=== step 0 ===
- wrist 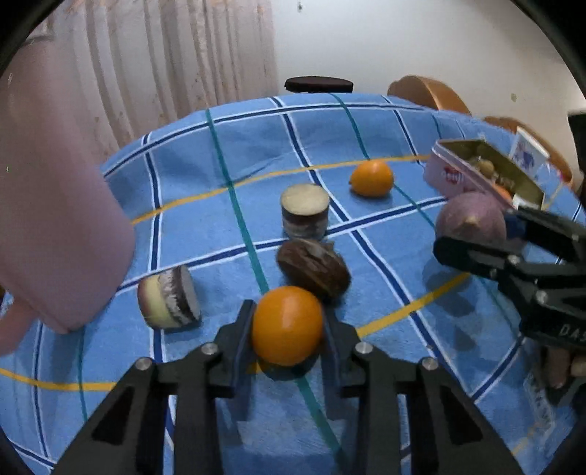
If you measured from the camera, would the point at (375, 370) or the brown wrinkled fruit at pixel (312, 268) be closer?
The point at (375, 370)
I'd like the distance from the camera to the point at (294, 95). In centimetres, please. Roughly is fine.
23 cm
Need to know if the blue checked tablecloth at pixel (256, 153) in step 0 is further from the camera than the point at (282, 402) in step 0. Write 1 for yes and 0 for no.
1
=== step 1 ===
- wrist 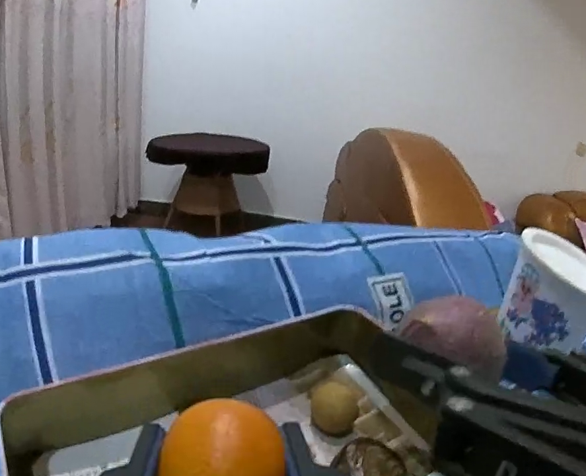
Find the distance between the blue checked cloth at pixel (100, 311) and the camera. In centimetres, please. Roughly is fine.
20 cm
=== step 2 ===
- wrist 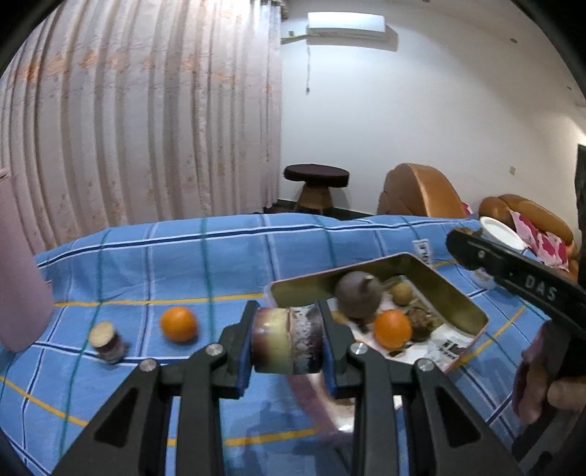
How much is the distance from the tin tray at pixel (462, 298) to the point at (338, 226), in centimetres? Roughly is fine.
19 cm
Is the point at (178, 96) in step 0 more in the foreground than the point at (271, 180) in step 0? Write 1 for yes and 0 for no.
0
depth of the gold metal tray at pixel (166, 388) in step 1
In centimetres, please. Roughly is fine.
17 cm
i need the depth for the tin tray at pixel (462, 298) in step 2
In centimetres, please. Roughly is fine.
19 cm
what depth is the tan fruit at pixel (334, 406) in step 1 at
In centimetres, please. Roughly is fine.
19 cm
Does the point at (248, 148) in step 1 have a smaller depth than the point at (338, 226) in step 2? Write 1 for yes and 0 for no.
0
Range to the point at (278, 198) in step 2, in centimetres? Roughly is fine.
259 cm
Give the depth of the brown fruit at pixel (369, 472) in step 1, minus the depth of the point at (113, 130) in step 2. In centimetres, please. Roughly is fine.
-51 cm
